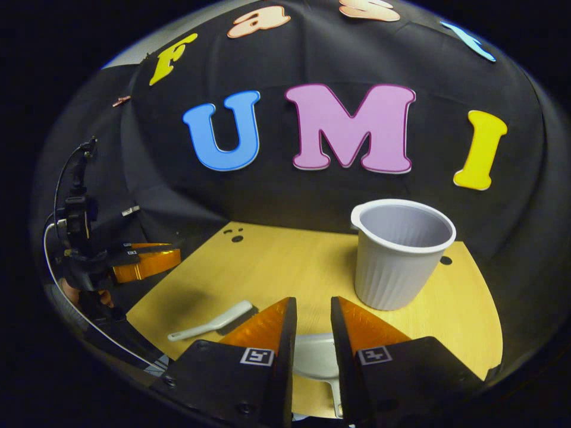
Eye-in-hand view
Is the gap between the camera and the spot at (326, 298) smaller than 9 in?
no
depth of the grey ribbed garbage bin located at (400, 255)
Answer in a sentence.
The grey ribbed garbage bin located at (400, 255) sits 10.0 in from the camera.
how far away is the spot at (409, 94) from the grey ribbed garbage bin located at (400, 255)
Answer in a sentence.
A straight line from the grey ribbed garbage bin located at (400, 255) to the spot at (409, 94) would be 17.5 in long.
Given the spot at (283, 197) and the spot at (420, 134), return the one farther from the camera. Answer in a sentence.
Between the spot at (283, 197) and the spot at (420, 134), the object deeper in the scene is the spot at (283, 197).
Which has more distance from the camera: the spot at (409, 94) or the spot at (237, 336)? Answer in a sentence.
Between the spot at (237, 336) and the spot at (409, 94), the more distant from the lens is the spot at (409, 94).
